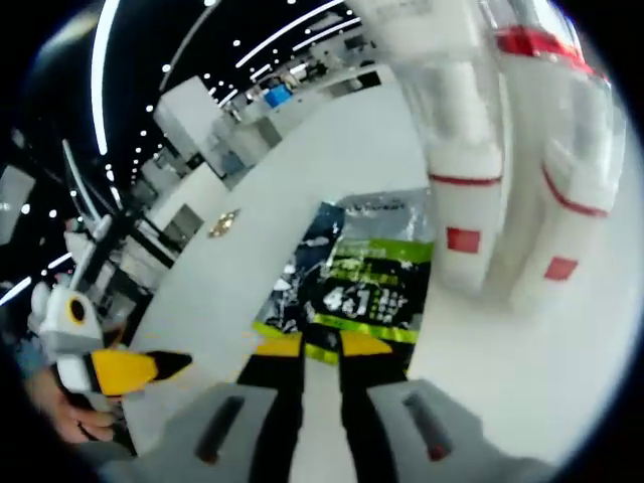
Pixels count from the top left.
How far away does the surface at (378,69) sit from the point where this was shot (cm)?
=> 142.7 cm
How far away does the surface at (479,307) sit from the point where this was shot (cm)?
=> 9.0 cm
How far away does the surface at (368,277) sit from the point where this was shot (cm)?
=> 13.7 cm
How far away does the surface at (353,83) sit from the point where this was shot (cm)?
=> 241.8 cm
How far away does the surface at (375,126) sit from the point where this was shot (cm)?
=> 32.6 cm
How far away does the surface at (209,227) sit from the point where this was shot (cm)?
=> 36.9 cm
